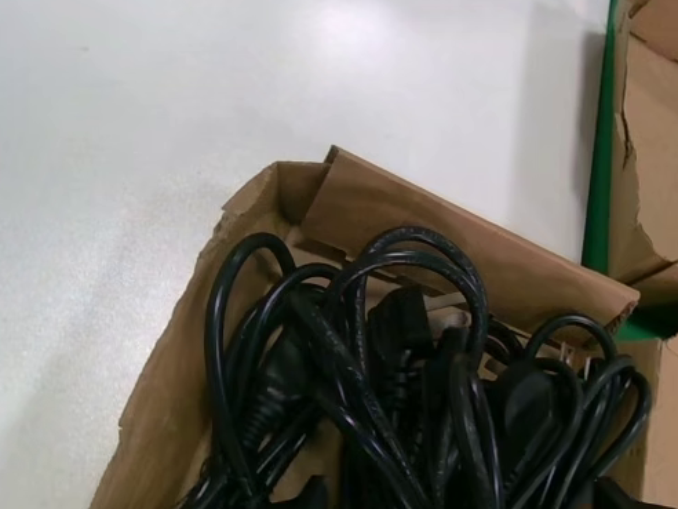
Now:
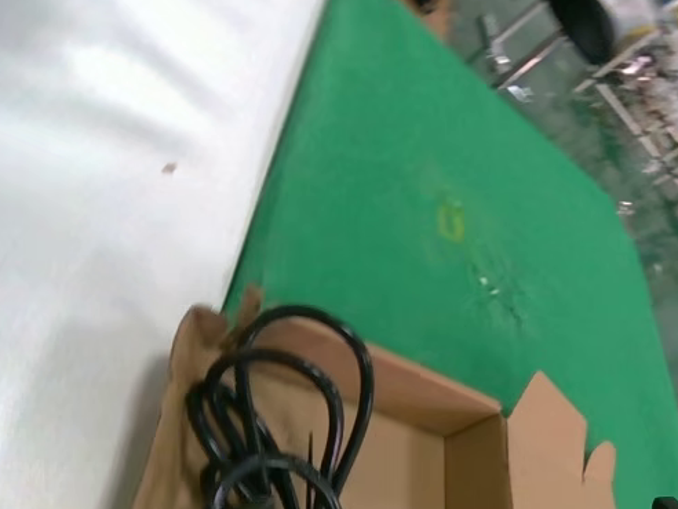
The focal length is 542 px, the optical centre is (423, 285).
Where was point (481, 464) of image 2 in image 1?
out of view
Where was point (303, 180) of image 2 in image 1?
out of view
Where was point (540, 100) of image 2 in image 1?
out of view
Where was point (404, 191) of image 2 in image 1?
out of view
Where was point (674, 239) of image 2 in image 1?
out of view
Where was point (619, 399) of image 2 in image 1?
out of view
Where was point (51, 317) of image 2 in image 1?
out of view
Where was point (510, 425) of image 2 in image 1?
out of view
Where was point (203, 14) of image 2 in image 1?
out of view
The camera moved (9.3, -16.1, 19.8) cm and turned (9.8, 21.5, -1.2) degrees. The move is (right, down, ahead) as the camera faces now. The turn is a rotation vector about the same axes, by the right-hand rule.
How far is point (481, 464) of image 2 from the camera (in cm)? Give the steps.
Match in image 1: out of view, so can't triangulate
Depth ≈ 35.1 cm
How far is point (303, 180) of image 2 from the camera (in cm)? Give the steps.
Match in image 1: out of view, so can't triangulate
Depth ≈ 39.2 cm
